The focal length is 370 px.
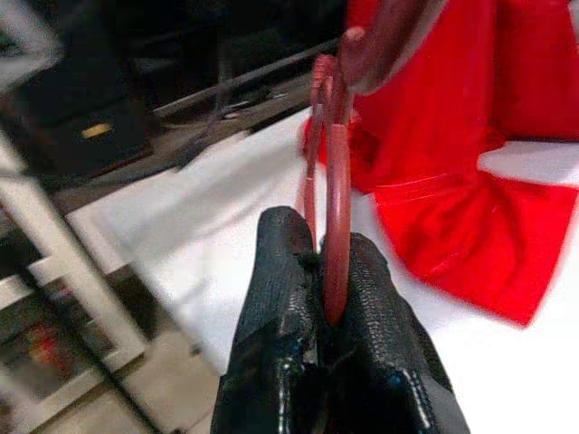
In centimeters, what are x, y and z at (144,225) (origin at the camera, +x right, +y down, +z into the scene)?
(-16.1, 1.2, 39.9)

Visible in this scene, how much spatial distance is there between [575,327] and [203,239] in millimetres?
292

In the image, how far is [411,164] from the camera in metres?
0.356

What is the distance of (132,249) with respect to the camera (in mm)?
368

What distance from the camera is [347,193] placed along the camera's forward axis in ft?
0.218

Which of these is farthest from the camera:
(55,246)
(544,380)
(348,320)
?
(55,246)

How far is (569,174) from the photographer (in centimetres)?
31.7

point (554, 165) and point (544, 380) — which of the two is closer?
point (544, 380)

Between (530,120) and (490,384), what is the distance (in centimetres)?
29.9

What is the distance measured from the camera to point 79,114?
34.28 inches

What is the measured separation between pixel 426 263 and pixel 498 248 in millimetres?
54

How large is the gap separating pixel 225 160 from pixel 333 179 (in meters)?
0.443

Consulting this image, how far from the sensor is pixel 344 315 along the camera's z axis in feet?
0.211

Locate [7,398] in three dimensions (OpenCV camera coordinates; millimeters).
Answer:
(-781, 505, 1003)

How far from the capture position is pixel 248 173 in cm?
44.9

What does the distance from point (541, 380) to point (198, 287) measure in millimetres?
236

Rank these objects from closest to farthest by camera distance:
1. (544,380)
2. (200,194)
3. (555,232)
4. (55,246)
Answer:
(544,380) → (555,232) → (200,194) → (55,246)

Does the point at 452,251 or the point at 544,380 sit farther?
the point at 452,251

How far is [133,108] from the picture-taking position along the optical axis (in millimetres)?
922

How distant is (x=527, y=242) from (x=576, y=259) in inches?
1.16

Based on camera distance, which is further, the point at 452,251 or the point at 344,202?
the point at 452,251

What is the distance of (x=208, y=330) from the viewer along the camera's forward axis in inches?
10.33

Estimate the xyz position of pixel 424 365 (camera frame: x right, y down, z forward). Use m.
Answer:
(0.021, 0.023, 0.056)
